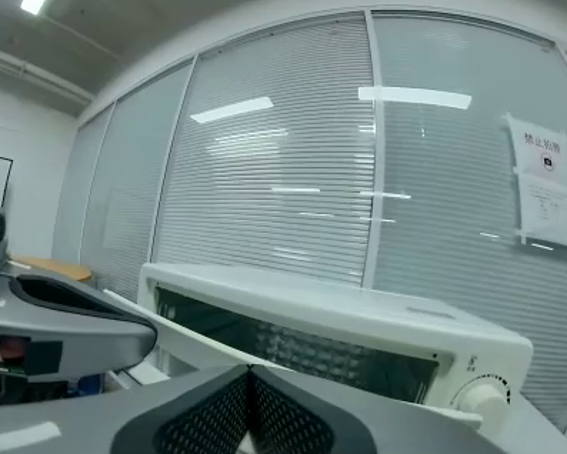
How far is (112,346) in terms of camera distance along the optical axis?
7.6cm

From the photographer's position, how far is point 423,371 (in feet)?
0.478

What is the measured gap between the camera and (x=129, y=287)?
104.8 centimetres

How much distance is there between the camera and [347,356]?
0.356m

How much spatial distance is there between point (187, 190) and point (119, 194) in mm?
688

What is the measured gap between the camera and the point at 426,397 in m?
0.124

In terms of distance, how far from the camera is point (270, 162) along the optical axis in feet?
2.948

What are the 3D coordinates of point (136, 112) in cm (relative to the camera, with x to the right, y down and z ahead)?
(-111.9, -96.2, 140.5)

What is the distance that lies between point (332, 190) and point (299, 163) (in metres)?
0.175

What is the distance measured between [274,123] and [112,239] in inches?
49.87

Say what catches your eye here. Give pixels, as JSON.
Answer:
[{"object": "knobs", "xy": [486, 394]}]

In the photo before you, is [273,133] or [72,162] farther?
[72,162]

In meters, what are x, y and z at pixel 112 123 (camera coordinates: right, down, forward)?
(-1.519, -1.023, 1.556)

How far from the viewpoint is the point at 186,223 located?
3.242ft

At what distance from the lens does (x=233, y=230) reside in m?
0.891

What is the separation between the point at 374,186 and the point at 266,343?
24.20 inches

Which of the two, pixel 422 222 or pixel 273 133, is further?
pixel 273 133

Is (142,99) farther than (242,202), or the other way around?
(142,99)
